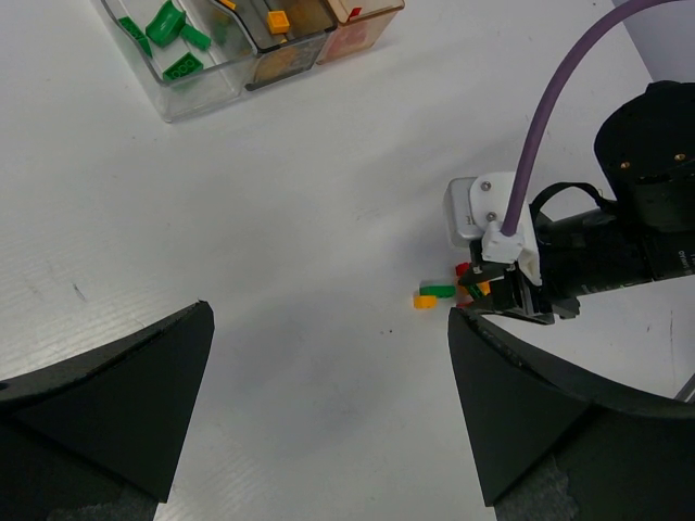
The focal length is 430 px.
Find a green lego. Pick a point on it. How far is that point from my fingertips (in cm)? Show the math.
Where the fingertips would meet: at (329, 313), depth ~ 14.9 cm
Green lego: at (191, 35), depth ~ 36.5 cm
Forward = object depth - fingertip depth = 36.5 - 14.9 = 21.6 cm
Right of the fingertips ~ -12.8 cm
Down from the fingertips ~ -21.5 cm
Straight-line distance = sqrt(forward**2 + right**2 + down**2) = sqrt(21.6**2 + (-12.8)**2 + (-21.5)**2) = 33.1 cm
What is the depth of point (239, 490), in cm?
32.8
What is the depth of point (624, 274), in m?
0.265
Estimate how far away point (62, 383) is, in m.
0.078
